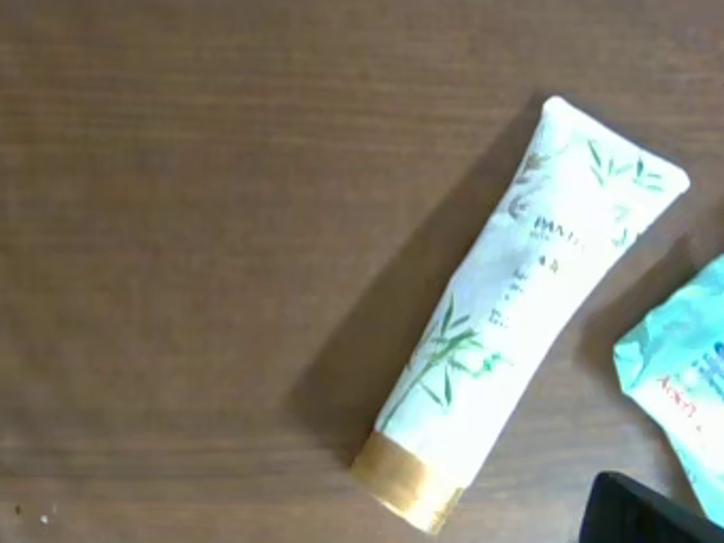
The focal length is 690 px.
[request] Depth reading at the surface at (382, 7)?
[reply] Roughly 35.8 centimeters from the viewpoint.
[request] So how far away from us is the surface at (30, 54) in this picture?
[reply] Close to 32.4 centimeters.
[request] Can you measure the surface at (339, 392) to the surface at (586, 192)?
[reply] 15.2 centimeters or so.
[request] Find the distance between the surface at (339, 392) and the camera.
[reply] Around 35.0 centimeters.
